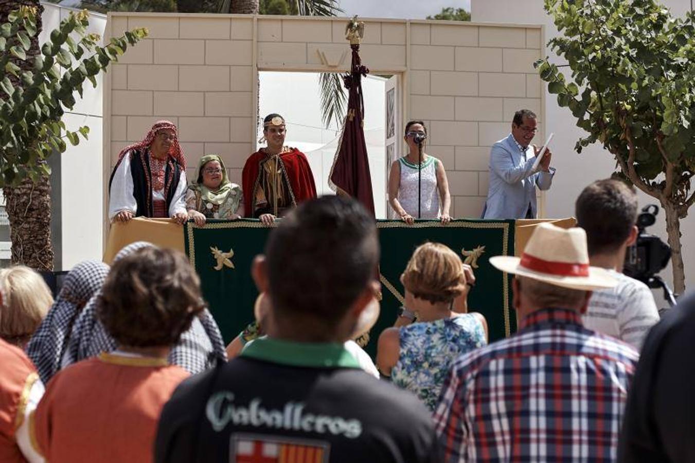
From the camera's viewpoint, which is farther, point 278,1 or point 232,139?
point 278,1

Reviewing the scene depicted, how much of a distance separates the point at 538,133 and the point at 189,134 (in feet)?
11.6

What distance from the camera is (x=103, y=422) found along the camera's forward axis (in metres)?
4.23

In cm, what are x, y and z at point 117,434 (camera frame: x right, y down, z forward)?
(-54, 48, 424)

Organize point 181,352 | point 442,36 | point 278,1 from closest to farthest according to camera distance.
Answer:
point 181,352
point 442,36
point 278,1

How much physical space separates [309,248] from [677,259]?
46.8ft

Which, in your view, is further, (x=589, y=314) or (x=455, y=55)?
(x=455, y=55)

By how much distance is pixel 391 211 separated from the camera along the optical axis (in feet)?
59.7

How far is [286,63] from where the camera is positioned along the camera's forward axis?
58.3 feet

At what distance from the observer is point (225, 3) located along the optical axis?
3049cm

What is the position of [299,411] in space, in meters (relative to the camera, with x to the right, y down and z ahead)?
(-0.09, 0.33, 3.30)

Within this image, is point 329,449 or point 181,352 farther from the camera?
point 181,352

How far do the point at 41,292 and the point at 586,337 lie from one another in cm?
257

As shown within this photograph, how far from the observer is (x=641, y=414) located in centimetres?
301

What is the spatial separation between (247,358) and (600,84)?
13228 millimetres

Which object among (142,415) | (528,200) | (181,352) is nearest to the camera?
(142,415)

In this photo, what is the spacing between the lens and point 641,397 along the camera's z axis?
301cm

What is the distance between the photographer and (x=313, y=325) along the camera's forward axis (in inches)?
133

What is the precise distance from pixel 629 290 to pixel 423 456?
249cm

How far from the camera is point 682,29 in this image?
54.4ft

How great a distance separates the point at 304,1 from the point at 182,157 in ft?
47.6

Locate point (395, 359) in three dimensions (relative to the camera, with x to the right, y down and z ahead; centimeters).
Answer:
(17, 45, 629)

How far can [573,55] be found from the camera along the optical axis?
16.2m
